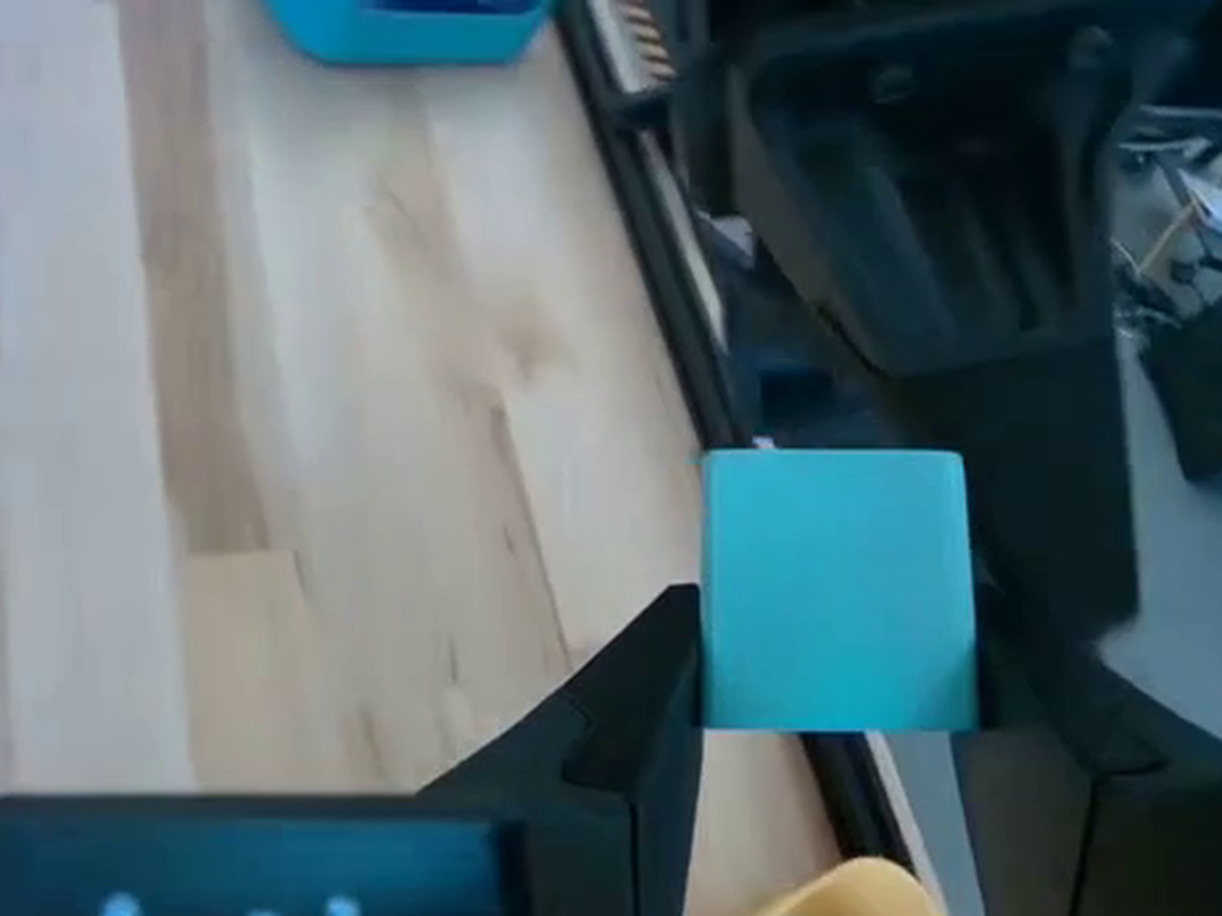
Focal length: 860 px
Question: What's the depth to the yellow-orange tray at (840, 906) in centimeters? Reply in plain English.
Answer: It's about 30.1 centimeters away.

Question: Can you tell whether the light cyan cube at (840, 587) is broader than 4 centimeters?
Answer: no

Question: I'd like the distance from the camera to the light cyan cube at (840, 587). I need it in centimeters. Reply in plain English.
Answer: It's about 9.4 centimeters away.

